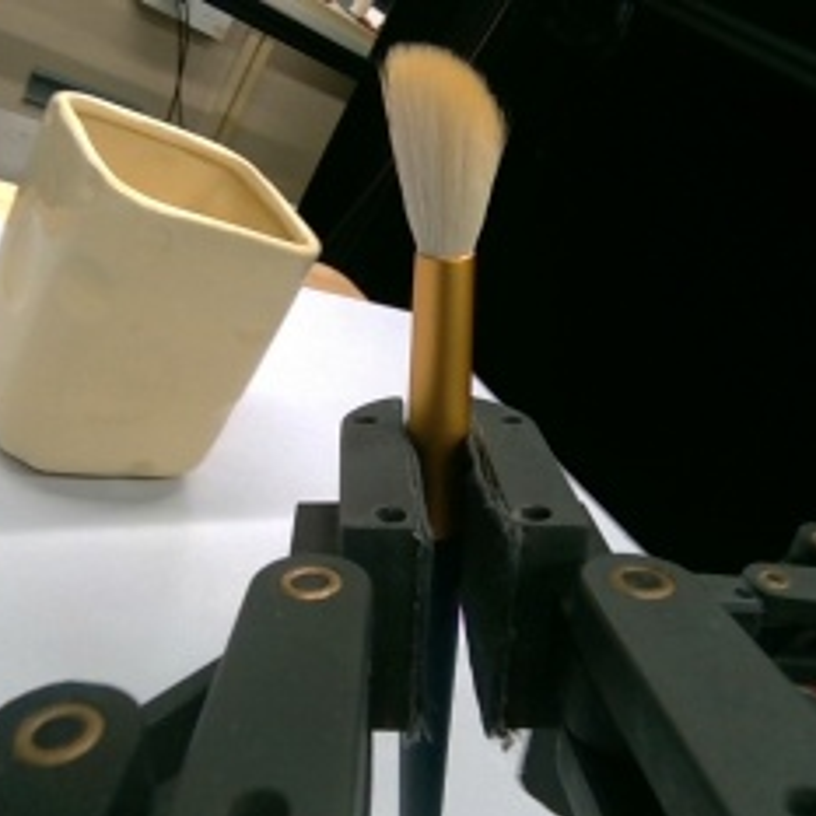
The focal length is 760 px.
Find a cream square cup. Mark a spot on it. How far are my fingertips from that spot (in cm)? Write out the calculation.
Where the fingertips would meet: at (423, 463), depth ≈ 11.2 cm
Cream square cup: at (155, 253), depth ≈ 21.6 cm
Forward = object depth - fingertip depth = 21.6 - 11.2 = 10.4 cm
Right of the fingertips ≈ -6.6 cm
Down from the fingertips ≈ -5.4 cm
Total distance = √(forward² + right² + down²) = √(10.4² + (-6.6)² + (-5.4)²) = 13.4 cm
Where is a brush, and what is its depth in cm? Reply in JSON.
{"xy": [443, 201], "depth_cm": 7.8}
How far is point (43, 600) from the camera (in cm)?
22.1
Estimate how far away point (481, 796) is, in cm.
24.5
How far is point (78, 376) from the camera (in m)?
0.235
